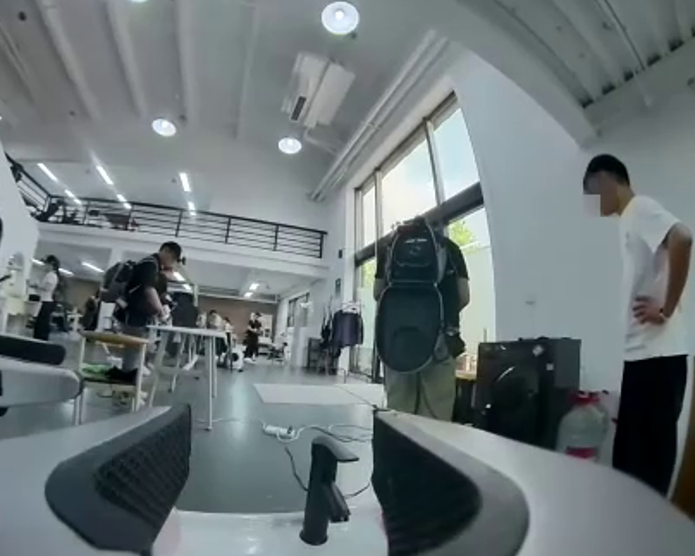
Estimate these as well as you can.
<question>Has the spot at pixel (338,236) got more than 16 m of space between it and the camera?</question>
<answer>No.</answer>
<question>Need the farther of the spot at pixel (485,250) and the spot at pixel (274,469) from the camera.</question>
<answer>The spot at pixel (485,250).</answer>
<question>The black faucet at (319,491): less than 0.18 m from camera?</question>
<answer>No.</answer>
